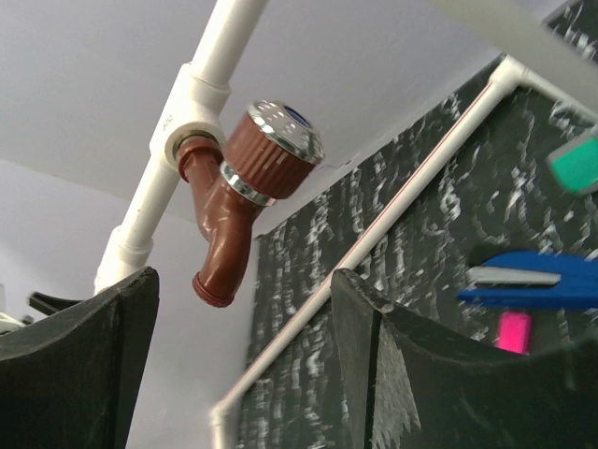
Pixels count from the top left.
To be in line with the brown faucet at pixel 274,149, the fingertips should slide 1.2 cm to the right.
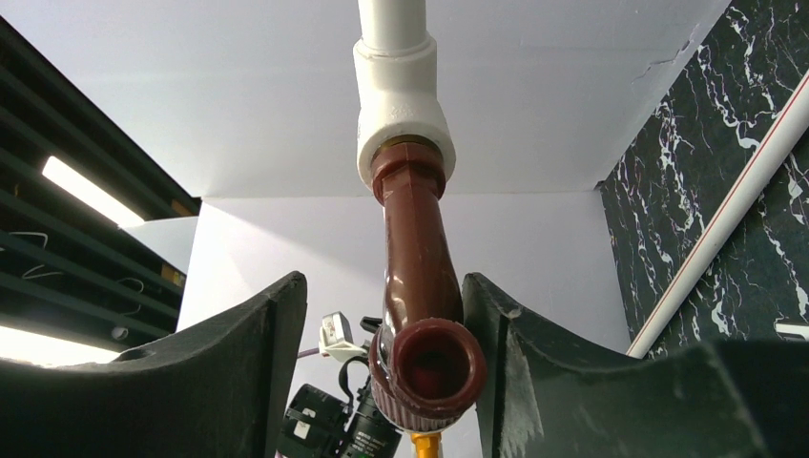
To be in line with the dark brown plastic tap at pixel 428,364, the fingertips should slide 1.3 cm to the right.
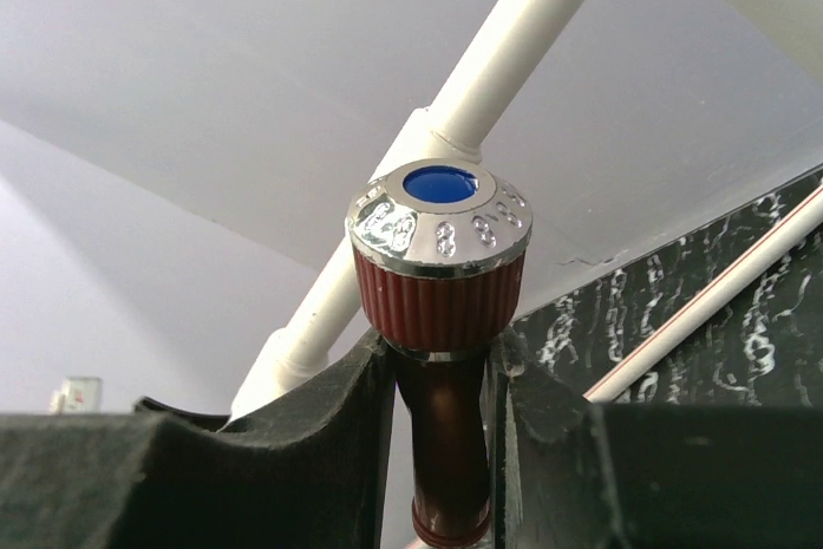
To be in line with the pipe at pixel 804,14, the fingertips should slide 11.3 cm to the right.
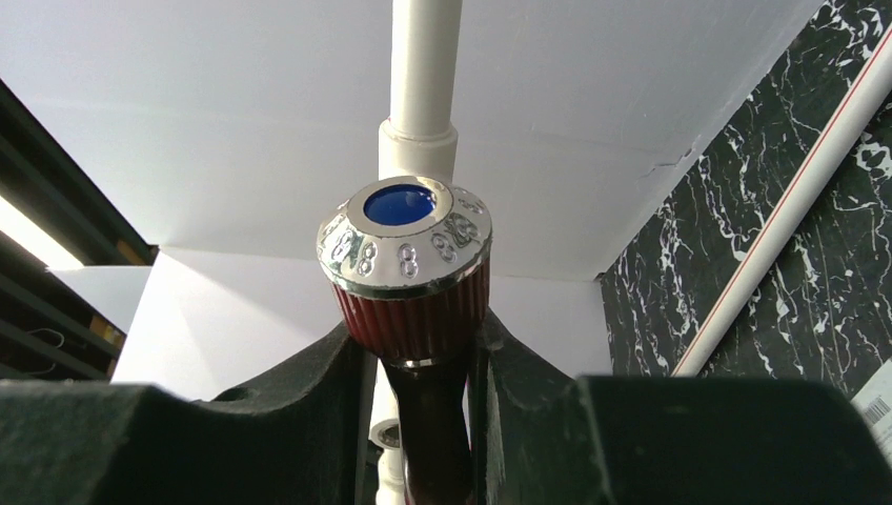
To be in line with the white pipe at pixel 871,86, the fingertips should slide 35.5 cm to the right.
